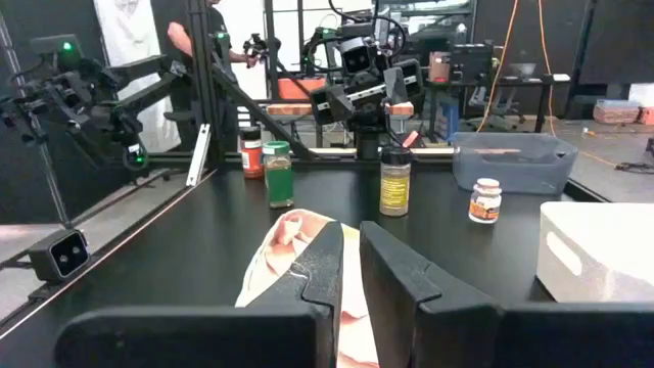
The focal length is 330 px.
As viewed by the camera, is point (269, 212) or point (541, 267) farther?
point (269, 212)

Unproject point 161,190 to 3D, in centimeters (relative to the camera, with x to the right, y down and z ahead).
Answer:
(-126.1, 7.9, 255.4)

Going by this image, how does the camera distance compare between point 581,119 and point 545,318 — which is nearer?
point 545,318

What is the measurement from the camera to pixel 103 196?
2422mm

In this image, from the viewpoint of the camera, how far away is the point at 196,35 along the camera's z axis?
69.6 cm

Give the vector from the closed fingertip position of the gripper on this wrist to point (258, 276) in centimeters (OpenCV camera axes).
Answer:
(-8.2, 8.3, 24.3)

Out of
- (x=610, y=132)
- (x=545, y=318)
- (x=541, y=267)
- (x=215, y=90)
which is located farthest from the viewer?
(x=610, y=132)

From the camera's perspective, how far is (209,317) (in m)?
0.03

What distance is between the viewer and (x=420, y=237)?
0.47 metres

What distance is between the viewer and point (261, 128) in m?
0.74

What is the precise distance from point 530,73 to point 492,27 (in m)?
0.71

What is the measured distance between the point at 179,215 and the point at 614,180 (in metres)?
3.45

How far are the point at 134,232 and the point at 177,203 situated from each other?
0.11 meters

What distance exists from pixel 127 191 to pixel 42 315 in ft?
8.08

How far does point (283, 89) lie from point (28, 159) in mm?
1644

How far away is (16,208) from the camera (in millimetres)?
2092

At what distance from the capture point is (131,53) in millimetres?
2186

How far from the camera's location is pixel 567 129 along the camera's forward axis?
4395 mm

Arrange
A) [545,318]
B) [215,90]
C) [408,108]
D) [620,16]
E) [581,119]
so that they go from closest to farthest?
1. [545,318]
2. [408,108]
3. [215,90]
4. [620,16]
5. [581,119]

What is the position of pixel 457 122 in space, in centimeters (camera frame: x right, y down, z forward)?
(156.8, -69.3, 393.8)

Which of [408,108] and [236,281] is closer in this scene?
[236,281]

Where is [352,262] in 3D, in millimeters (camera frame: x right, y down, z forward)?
(29, 90, 368)

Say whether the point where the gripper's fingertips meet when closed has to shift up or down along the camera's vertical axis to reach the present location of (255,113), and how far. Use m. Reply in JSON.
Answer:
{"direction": "up", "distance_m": 0.167}

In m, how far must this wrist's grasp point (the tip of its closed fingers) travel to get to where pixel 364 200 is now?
0.49

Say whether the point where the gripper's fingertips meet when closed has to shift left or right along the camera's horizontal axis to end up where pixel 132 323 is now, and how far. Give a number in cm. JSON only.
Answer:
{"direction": "left", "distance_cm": 3.1}

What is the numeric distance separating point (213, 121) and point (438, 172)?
52.1 cm

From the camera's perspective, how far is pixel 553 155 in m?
0.65
